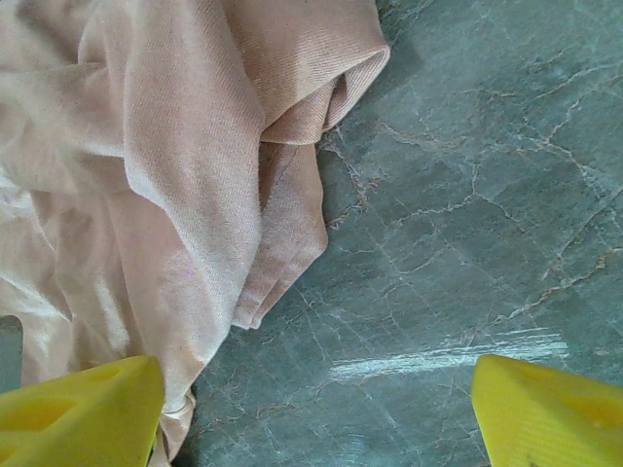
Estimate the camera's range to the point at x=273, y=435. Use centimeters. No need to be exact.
It's roughly 21cm from the lens.
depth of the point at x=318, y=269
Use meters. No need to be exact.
Roughly 0.16m from the viewpoint.
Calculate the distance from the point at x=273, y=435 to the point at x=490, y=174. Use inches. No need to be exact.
I'd say 7in.
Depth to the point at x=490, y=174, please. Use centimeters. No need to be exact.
Somewhere near 12cm.
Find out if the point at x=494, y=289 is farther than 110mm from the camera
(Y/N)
Y
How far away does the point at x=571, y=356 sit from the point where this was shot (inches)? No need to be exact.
Its depth is about 5in.
